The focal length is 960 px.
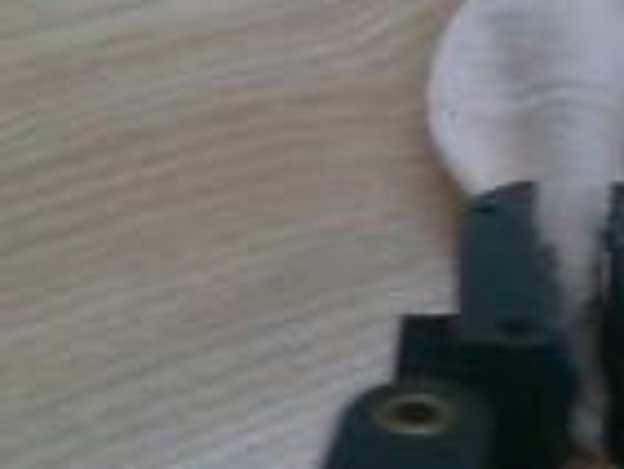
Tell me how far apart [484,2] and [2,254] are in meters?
0.07

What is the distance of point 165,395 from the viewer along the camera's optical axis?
0.11m

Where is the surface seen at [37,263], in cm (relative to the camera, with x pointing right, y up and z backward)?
(-3.2, -0.4, -12.2)

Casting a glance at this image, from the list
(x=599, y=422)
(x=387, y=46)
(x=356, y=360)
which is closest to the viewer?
(x=599, y=422)

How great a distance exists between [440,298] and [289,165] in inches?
1.05

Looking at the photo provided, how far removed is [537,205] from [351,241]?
0.03m

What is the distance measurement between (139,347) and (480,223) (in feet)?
0.15

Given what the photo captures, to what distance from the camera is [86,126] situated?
0.429 feet

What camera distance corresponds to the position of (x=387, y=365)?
0.11 meters

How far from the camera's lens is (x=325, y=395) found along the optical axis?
0.365 ft

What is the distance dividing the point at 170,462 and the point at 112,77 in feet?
0.17

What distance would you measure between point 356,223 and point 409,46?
0.094ft

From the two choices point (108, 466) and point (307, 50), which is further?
point (307, 50)

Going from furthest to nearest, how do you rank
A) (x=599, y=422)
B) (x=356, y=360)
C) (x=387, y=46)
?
(x=387, y=46), (x=356, y=360), (x=599, y=422)

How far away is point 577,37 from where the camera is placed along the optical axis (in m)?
0.11

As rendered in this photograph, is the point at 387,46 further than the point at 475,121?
Yes

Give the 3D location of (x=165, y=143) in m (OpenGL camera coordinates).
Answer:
(-0.018, 0.012, -0.129)

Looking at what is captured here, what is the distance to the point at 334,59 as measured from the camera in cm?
13.3

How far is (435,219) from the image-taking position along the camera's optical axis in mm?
118

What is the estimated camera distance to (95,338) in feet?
0.38

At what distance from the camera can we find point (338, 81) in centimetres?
13.1

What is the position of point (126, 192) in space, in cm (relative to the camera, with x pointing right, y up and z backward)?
(-2.3, 0.5, -12.6)
